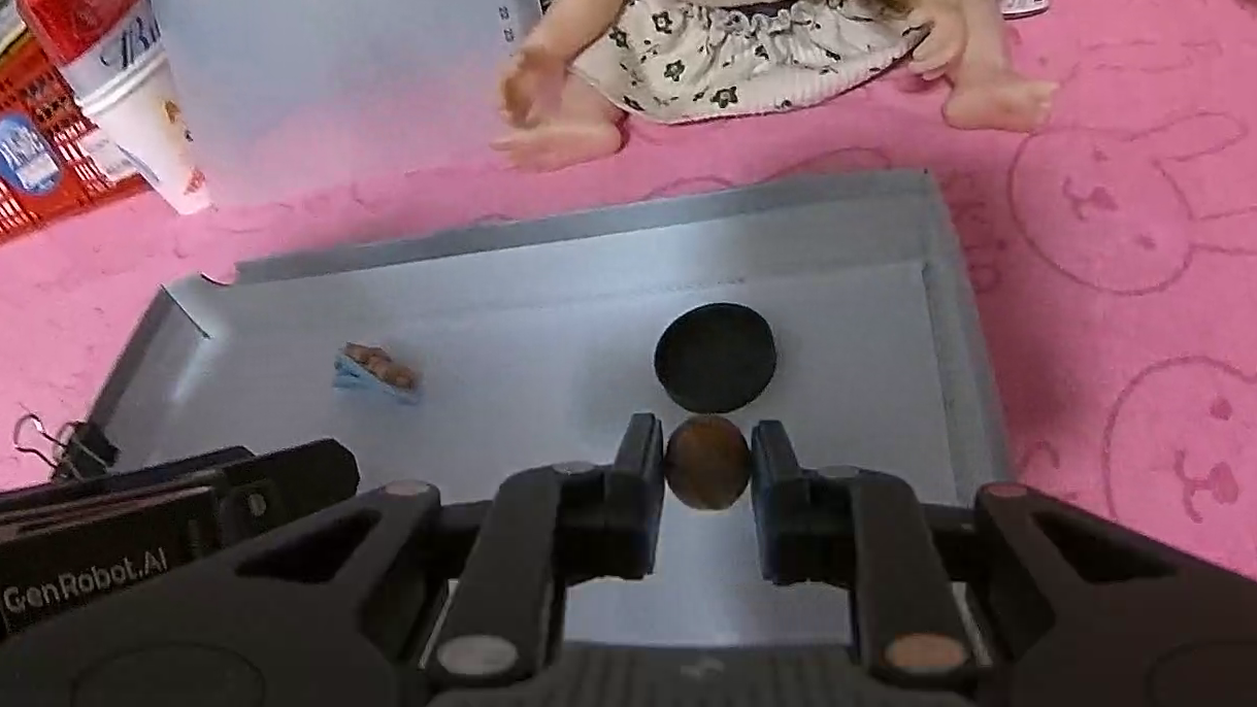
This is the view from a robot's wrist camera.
- Compared to 0.082 meters, is the black round disc at pixel column 716, row 355 wider?
a) Yes
b) No
- b
- Determine whether the black round disc at pixel column 716, row 355 or the brown nut-like ball is closer to the camera.
a) the black round disc
b) the brown nut-like ball
- b
